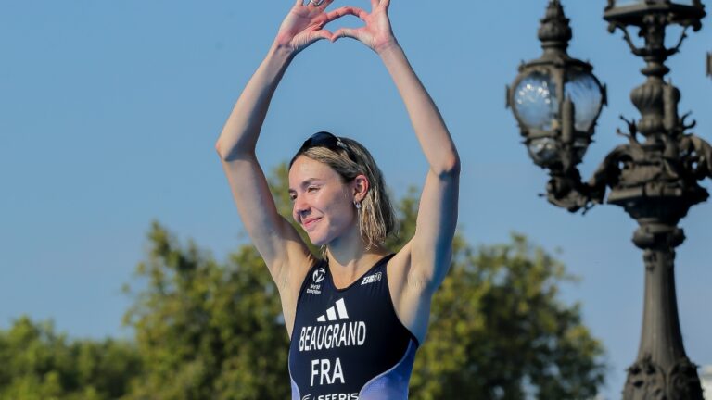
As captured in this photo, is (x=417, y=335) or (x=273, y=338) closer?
(x=417, y=335)

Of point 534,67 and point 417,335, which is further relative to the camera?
point 534,67

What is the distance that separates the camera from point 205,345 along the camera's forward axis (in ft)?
188

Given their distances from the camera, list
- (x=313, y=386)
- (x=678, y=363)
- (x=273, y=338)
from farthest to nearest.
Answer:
(x=273, y=338)
(x=678, y=363)
(x=313, y=386)

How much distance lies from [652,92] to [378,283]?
7740 millimetres

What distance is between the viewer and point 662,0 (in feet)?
50.3

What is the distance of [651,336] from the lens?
14.9 m

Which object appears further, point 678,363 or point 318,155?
point 678,363

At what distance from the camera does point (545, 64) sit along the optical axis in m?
15.8

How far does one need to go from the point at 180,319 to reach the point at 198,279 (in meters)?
1.92

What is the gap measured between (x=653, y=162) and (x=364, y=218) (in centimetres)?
745

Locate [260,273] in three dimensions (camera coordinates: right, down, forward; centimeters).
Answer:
(-259, 199, 5775)

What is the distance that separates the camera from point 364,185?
8062mm

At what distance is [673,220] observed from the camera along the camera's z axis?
15.2m

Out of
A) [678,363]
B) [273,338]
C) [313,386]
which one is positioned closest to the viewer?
[313,386]

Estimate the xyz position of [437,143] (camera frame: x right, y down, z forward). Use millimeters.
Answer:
(292, -202, 7703)

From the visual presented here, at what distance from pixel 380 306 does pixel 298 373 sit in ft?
1.32

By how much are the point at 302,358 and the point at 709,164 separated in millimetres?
7903

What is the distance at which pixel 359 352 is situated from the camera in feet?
25.7

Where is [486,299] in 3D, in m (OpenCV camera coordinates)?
(3.63, 2.78, 59.62)

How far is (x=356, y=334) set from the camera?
7.87 m

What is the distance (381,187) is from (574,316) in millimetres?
55191

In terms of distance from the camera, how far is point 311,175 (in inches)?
317
